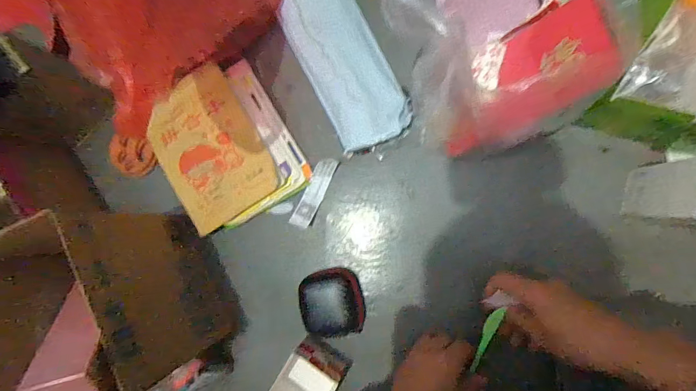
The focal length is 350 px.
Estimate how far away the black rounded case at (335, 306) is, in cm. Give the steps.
Edge pixels: (332, 267), (332, 337)
True size ≈ 8.6 cm
Apparent size = 337 − 267 = 70 px
Depth = focal length × true size ÷ apparent size = 350 × 8.6 ÷ 70 = 43.0 cm
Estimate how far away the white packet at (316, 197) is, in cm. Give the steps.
Edge pixels: (332, 158), (297, 227)
True size ≈ 9.5 cm
Apparent size = √((332 − 297)² + (227 − 158)²) = 77 px
Depth = focal length × true size ÷ apparent size = 350 × 9.5 ÷ 77 = 43.2 cm
